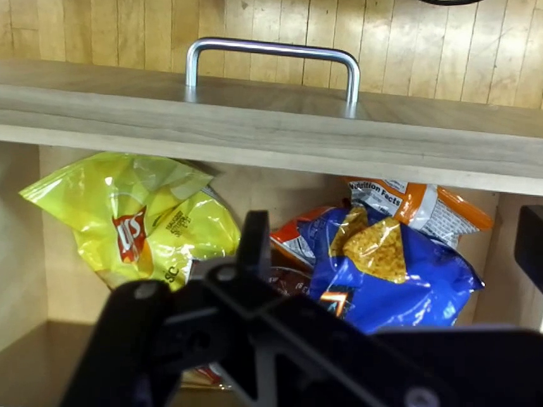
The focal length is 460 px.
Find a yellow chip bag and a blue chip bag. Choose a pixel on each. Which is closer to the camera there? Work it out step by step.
Yellow chip bag: at (112, 205), depth ≈ 30.2 cm
Blue chip bag: at (410, 286), depth ≈ 26.3 cm
Compare the depths: 26.3 < 30.2
Answer: blue chip bag
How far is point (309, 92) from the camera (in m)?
0.311
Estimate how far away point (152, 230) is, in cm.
32.9
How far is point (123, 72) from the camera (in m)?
0.319
